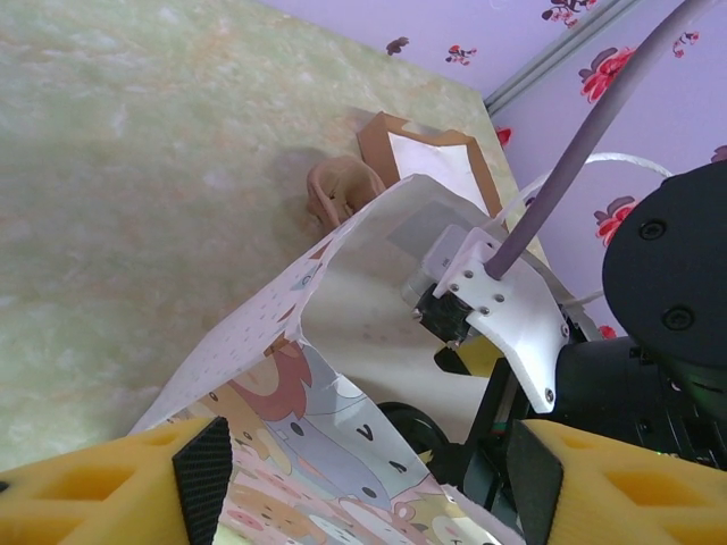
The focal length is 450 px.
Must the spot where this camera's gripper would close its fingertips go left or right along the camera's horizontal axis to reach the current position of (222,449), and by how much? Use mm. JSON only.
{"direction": "left", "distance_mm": 30}

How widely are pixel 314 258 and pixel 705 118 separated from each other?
80.7 cm

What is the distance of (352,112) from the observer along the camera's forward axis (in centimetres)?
65.2

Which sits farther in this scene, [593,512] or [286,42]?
[286,42]

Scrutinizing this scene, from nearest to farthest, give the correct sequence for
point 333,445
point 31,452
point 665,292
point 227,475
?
point 227,475, point 665,292, point 333,445, point 31,452

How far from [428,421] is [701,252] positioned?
229 millimetres

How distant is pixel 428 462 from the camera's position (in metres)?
0.185

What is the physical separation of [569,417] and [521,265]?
2.58 inches

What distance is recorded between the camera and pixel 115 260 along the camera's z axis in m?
0.374

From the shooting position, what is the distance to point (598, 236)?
83.5 centimetres

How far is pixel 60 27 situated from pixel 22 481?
512 mm

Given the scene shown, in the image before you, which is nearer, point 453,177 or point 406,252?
point 406,252

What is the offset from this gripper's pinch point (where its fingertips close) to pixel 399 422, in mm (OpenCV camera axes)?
(23, 73, 208)

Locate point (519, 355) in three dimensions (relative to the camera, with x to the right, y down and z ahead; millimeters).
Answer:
(63, 34, 180)

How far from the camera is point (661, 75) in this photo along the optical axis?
0.754 m

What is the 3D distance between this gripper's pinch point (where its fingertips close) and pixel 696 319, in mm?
84

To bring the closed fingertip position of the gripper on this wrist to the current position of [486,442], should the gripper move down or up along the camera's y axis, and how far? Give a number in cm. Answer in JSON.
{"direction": "down", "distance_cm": 3.8}

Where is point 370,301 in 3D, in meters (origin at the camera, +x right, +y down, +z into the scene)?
(0.005, 0.019, 0.289)

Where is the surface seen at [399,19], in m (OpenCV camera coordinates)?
(0.058, -0.408, 0.716)

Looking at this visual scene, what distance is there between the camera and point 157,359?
1.196 feet

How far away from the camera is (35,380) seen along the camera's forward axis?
311 mm

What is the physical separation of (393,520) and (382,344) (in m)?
0.136

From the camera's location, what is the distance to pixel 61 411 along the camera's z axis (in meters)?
0.313

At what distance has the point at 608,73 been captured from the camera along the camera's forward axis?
0.816 m

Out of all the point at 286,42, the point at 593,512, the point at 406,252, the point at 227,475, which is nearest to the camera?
the point at 593,512

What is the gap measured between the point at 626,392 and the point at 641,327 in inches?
2.62

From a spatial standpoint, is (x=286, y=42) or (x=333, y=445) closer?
(x=333, y=445)
